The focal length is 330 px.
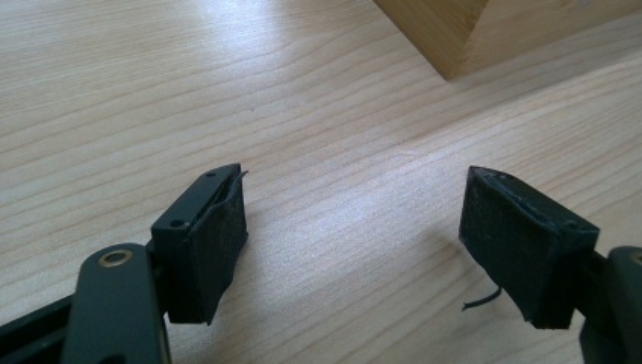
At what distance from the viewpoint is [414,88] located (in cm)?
14.0

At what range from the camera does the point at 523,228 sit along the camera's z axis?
0.069 metres

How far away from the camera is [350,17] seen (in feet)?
0.522

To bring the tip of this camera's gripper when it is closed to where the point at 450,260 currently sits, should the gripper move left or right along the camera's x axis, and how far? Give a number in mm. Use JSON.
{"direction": "right", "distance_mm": 32}

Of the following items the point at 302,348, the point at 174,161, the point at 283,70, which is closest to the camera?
the point at 302,348

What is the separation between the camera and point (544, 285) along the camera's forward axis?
64 mm

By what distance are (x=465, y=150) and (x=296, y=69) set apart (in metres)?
0.078

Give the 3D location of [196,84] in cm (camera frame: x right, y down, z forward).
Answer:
(-5.2, -4.0, 13.5)

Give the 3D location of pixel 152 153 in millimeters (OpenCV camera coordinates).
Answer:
(-61, -10, 119)

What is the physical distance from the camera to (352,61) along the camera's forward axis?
14.5 cm

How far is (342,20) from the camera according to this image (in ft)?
0.518

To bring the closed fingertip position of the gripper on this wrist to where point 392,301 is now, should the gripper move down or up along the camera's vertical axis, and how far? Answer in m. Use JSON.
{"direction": "down", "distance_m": 0.029}

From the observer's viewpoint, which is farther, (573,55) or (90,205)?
(573,55)

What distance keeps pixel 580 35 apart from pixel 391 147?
123 mm

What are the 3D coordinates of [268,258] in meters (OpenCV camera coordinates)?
(-0.017, 0.024, 0.104)

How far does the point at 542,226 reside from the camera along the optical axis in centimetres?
6.4

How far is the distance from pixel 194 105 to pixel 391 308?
0.340 ft

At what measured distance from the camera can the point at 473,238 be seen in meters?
0.088

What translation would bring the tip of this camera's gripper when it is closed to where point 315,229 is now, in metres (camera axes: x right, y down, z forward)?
(-0.011, 0.008, -0.005)

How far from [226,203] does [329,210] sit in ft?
0.145

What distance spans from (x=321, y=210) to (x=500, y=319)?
0.064 meters

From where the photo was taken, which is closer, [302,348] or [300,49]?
[302,348]

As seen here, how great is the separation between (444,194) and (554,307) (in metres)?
0.056

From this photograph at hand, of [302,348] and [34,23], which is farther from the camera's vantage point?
[34,23]

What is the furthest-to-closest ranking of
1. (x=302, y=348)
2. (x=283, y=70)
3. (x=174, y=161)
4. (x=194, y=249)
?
(x=283, y=70) → (x=174, y=161) → (x=302, y=348) → (x=194, y=249)

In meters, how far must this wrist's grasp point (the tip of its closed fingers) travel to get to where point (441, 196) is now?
0.033

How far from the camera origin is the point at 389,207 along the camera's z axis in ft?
0.374
